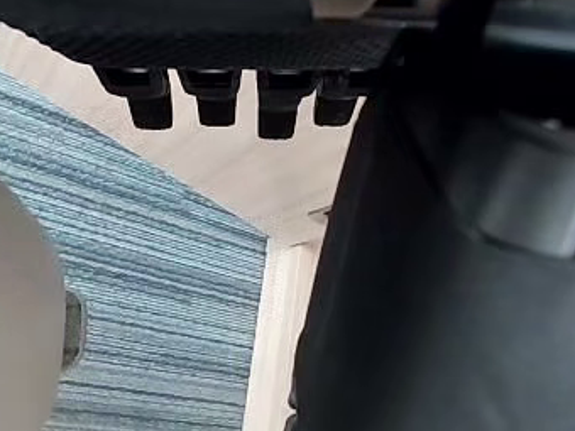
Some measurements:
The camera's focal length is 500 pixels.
Does the spot at pixel (164, 254) fall at a range of less than 79 centimeters from the camera? Format: JSON
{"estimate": true}
i need the depth for the spot at pixel (161, 97)
[cm] Format: JSON
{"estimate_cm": 13.5}
Estimate the camera's range to the spot at pixel (185, 262). [cm] Format: JSON
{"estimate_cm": 54.4}
